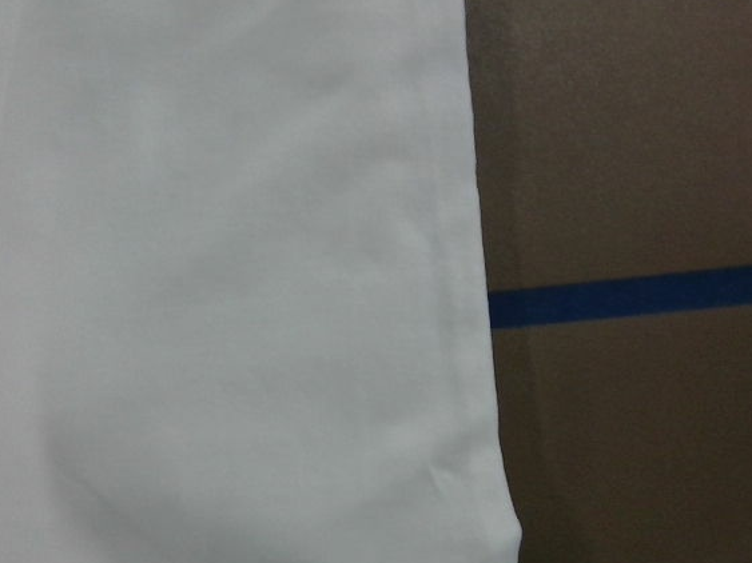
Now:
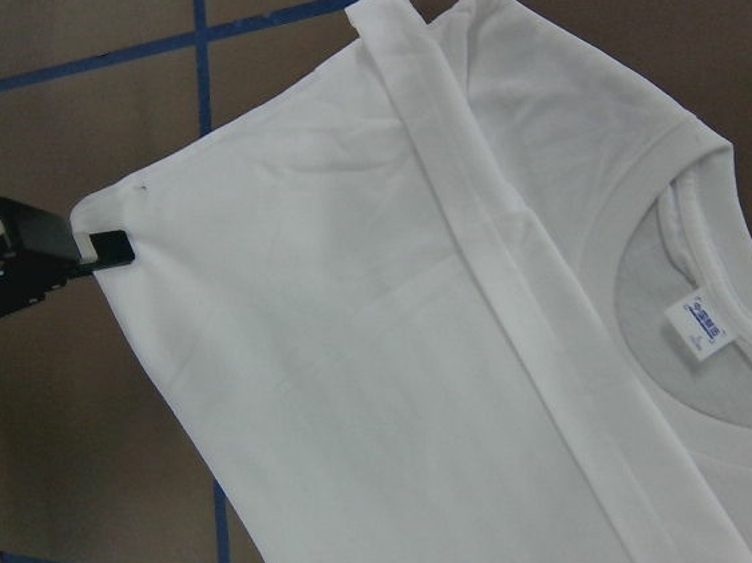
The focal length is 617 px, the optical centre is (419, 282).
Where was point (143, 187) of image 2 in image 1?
out of view
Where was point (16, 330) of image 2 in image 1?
out of view
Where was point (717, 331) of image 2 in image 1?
out of view
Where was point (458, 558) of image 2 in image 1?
out of view
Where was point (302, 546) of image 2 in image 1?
out of view
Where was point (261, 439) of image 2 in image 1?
out of view
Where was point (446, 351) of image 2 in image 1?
out of view
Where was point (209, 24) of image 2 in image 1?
out of view
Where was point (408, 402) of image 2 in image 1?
out of view
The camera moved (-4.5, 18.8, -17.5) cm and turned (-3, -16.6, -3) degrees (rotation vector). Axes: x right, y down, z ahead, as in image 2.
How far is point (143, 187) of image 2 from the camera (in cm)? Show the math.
In image 1: out of view, so can't triangulate
Depth ≈ 41.8 cm
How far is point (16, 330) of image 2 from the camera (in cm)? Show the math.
In image 1: out of view, so can't triangulate
Depth ≈ 49.4 cm
